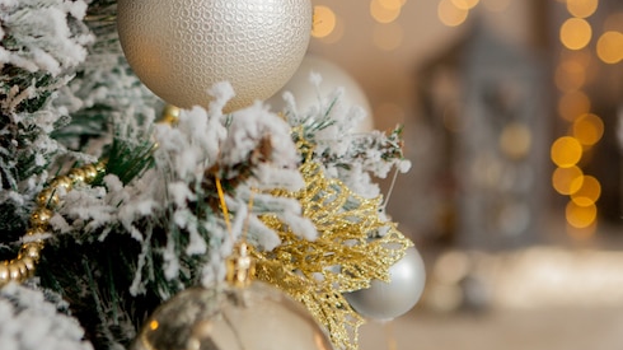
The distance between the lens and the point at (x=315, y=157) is 0.45 metres.
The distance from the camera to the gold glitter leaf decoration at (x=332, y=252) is 0.45 metres.
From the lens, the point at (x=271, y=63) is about 0.44 metres away.
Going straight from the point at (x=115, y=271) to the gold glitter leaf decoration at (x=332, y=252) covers 0.08 metres.
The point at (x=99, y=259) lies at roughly 0.44 metres from the camera.
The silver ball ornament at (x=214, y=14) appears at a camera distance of 0.43 metres.
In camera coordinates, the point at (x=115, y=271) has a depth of 0.44 metres.
